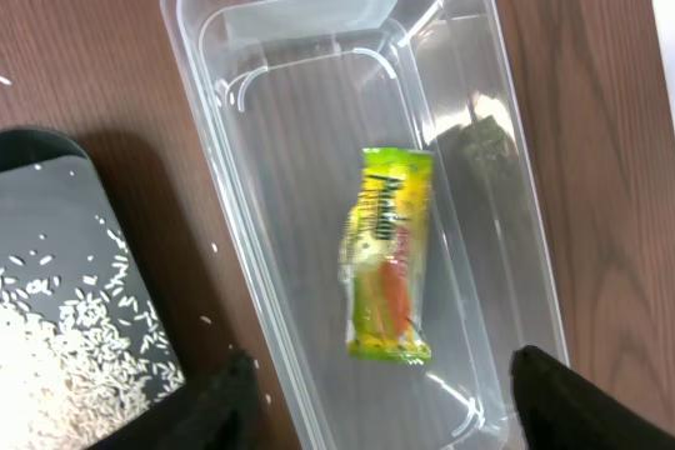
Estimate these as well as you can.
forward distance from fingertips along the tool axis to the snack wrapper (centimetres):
14.0
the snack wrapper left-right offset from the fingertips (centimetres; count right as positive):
0.3
